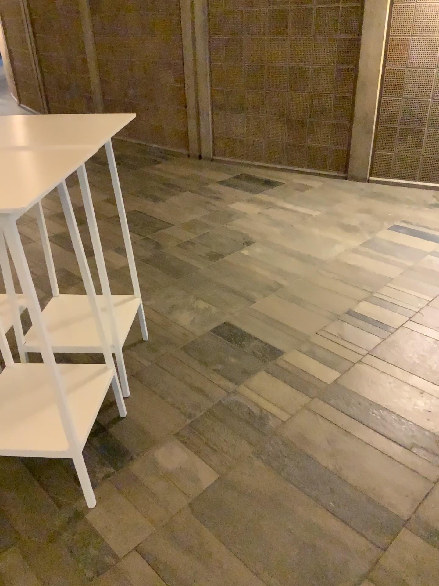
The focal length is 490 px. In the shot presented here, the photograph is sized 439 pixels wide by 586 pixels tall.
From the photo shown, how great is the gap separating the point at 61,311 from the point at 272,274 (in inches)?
58.5

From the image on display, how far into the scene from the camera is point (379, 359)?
2.47 meters

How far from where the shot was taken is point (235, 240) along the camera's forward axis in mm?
3818

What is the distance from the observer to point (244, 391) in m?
2.31

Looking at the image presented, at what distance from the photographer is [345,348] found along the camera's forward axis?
2572mm

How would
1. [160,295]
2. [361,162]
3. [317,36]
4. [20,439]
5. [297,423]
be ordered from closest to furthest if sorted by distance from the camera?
[20,439] < [297,423] < [160,295] < [317,36] < [361,162]

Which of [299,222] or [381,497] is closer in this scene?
[381,497]

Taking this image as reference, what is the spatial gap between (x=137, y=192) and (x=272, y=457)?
3.52m

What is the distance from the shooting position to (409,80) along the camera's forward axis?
4.36m

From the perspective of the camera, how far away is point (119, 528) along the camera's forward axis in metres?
1.69

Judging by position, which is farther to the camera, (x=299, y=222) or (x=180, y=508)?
(x=299, y=222)

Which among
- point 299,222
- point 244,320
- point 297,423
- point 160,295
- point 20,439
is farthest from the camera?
point 299,222

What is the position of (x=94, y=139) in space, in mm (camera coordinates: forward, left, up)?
(1775, 456, 536)

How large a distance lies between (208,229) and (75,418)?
2503 millimetres

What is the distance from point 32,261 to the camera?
8.87ft

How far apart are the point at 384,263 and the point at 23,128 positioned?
96.5 inches

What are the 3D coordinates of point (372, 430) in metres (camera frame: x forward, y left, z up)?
(2.06, -0.65, -0.61)

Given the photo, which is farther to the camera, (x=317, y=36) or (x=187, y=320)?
(x=317, y=36)

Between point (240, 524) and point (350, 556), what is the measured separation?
1.23 ft

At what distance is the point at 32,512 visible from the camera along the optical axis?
1.77 meters

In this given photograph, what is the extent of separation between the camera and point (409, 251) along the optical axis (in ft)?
11.5

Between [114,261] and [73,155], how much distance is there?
68.6 inches

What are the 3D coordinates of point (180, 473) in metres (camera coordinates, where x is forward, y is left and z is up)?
(1.90, 0.15, -0.73)
